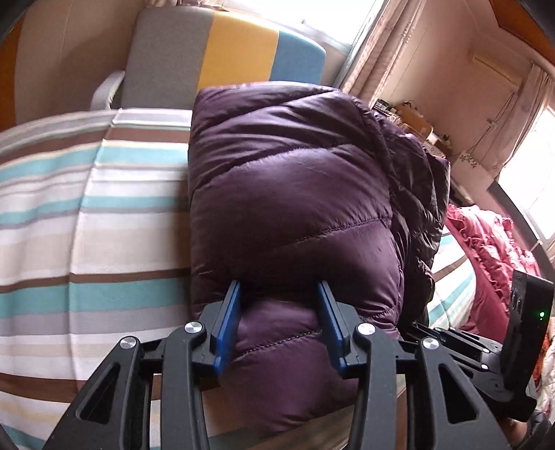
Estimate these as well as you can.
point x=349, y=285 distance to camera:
122 mm
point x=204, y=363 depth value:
61 mm
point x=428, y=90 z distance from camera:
1665 mm
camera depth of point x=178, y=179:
235 mm
